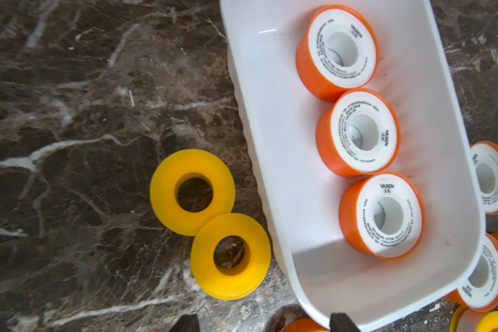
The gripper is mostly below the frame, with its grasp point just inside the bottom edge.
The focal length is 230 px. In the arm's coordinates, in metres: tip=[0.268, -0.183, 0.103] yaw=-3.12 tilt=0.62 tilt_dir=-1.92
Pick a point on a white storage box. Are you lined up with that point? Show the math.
White storage box: pixel (340, 280)
Going straight down, the gripper lands at: (238, 282)
Error right in the picture ~ 0.090 m
Error up in the picture ~ -0.007 m
Picture right, in the arm's axes = (cos(yaw), sin(yaw)) = (cos(-3.12), sin(-3.12)) = (-1.000, -0.022)
Picture up, in the arm's axes = (-sin(yaw), cos(yaw)) = (0.022, -1.000)
Move = error right * picture right + error up * picture up = 0.090 * (-1.000, -0.022) + (-0.007) * (0.022, -1.000) = (-0.090, 0.005) m
Target = tip + move = (0.268, -0.183) + (-0.090, 0.005) = (0.178, -0.178) m
Length of the move = sqrt((-0.090)**2 + 0.005**2) = 0.090 m
Lined up (within 0.02 m)? 0.090 >= 0.02, so no
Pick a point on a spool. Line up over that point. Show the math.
Spool: pixel (337, 57)
Going straight down, the gripper lands at: (238, 282)
Error right in the picture ~ 0.093 m
Error up in the picture ~ 0.183 m
Picture right, in the arm's axes = (cos(yaw), sin(yaw)) = (cos(-3.12), sin(-3.12)) = (-1.000, -0.022)
Picture up, in the arm's axes = (-sin(yaw), cos(yaw)) = (0.022, -1.000)
Move = error right * picture right + error up * picture up = 0.093 * (-1.000, -0.022) + 0.183 * (0.022, -1.000) = (-0.089, -0.185) m
Target = tip + move = (0.268, -0.183) + (-0.089, -0.185) = (0.179, -0.368) m
Length of the move = sqrt((-0.089)**2 + (-0.185)**2) = 0.205 m
Lined up to begin with (within 0.02 m)? 0.205 >= 0.02, so no
